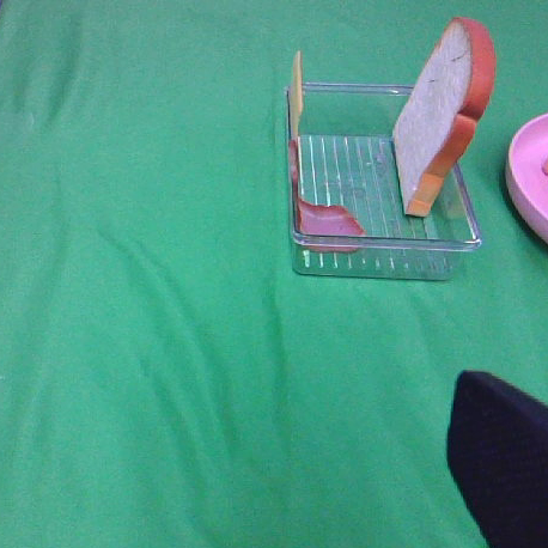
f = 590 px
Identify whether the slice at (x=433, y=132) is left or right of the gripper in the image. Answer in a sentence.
With respect to the fingers, the slice at (x=433, y=132) is located on the right.

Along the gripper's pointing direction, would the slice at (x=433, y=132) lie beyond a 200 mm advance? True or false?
true

